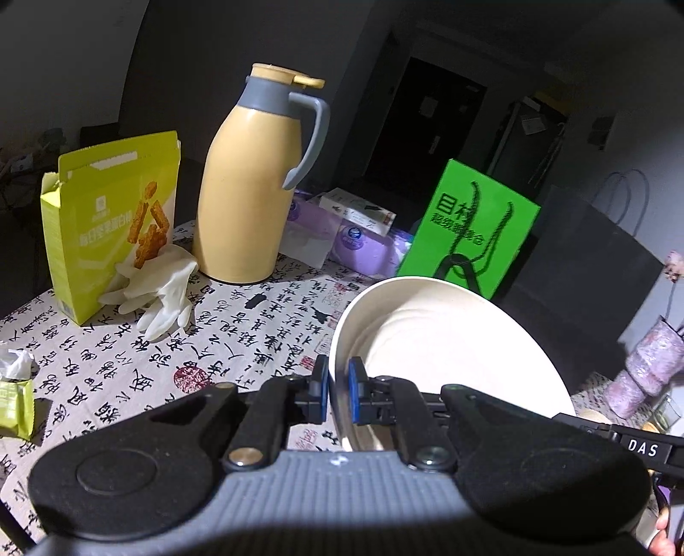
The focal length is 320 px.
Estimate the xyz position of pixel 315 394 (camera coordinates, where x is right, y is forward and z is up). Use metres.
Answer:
(-0.008, 0.102, -0.037)

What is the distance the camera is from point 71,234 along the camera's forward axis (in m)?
0.24

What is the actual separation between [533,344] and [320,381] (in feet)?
0.67

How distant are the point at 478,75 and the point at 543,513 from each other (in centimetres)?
468.9

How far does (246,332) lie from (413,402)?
0.35 meters

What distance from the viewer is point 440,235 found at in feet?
1.75

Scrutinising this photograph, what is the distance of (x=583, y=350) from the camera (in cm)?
48.0

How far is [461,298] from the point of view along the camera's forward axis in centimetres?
24.3

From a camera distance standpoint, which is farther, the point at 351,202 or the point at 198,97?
the point at 198,97

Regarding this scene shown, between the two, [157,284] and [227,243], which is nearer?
[157,284]

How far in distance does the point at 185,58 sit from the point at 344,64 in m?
1.56

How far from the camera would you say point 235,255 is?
17.64 inches

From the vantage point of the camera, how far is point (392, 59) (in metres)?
3.21

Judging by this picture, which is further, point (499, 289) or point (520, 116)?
point (520, 116)

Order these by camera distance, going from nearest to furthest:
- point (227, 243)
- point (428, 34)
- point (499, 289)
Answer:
point (227, 243) → point (499, 289) → point (428, 34)

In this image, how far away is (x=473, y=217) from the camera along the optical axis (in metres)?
0.50

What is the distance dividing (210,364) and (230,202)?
21.5cm

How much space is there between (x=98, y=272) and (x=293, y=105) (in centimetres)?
32.5

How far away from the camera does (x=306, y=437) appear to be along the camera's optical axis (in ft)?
1.00

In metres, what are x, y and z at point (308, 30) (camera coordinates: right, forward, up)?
(-0.273, 2.109, 2.197)

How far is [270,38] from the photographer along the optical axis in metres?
2.17

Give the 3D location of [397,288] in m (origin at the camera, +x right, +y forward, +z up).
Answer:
(0.040, 0.222, -0.003)

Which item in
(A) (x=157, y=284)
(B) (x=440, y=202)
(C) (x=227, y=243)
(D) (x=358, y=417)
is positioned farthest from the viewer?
(B) (x=440, y=202)
